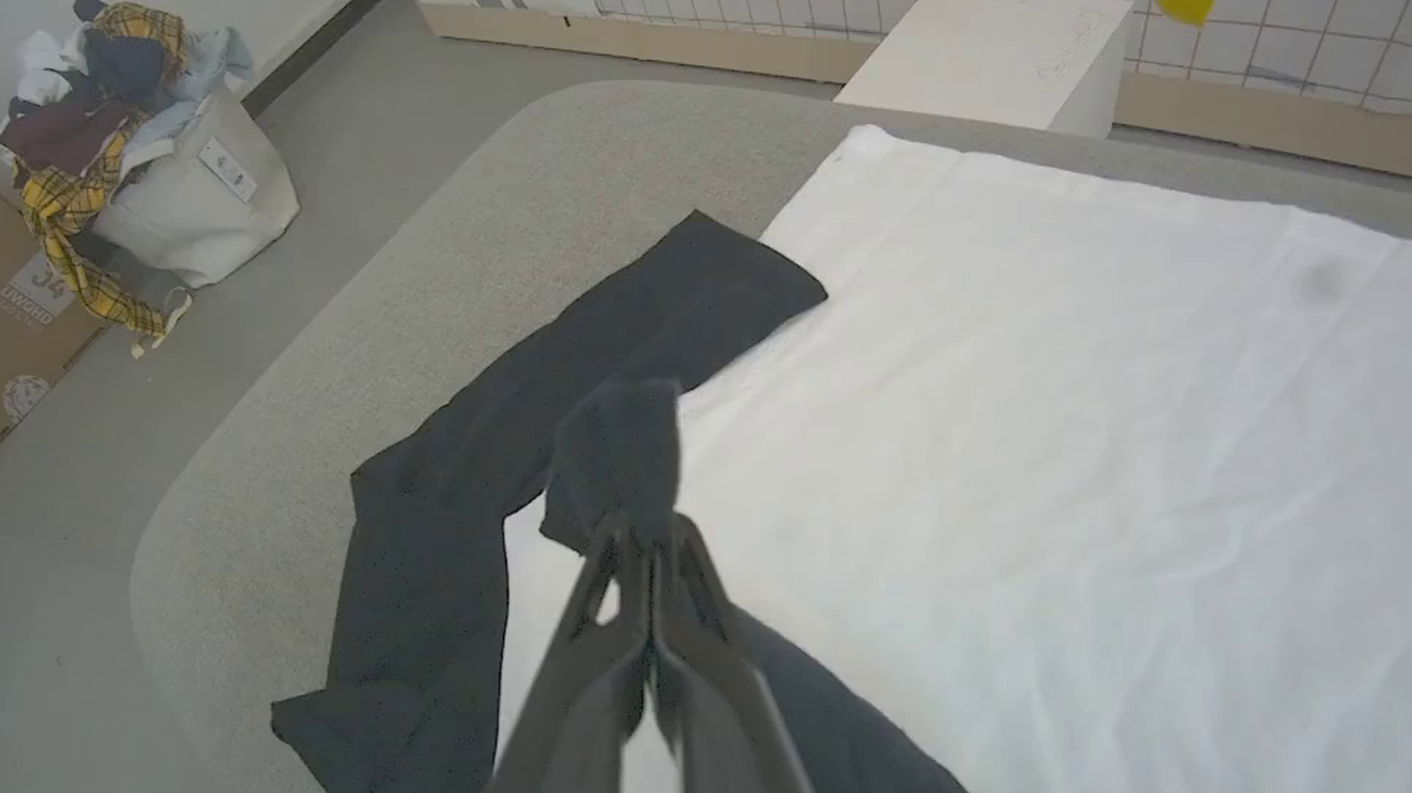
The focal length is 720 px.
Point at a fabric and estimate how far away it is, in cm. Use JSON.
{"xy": [389, 735], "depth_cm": 28.3}
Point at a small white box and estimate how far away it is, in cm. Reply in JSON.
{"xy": [993, 56], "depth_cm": 67.6}
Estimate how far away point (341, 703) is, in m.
0.295
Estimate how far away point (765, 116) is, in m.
0.413
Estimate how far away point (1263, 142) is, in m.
0.693
